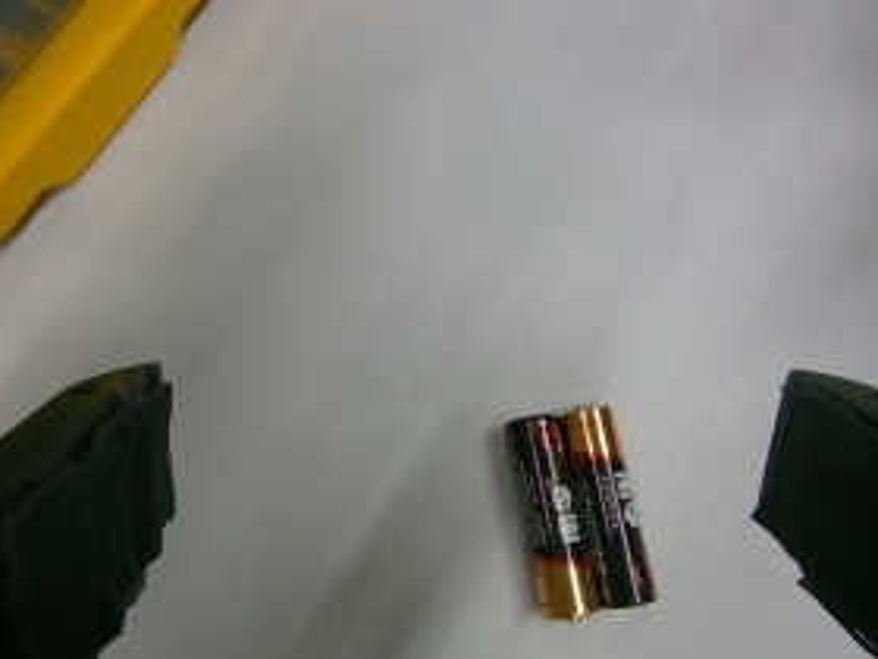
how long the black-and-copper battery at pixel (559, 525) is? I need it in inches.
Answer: Roughly 1.9 inches.
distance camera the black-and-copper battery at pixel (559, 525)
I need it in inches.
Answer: Depth: 6.3 inches.
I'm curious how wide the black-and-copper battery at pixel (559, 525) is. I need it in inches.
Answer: My estimate is 0.6 inches.
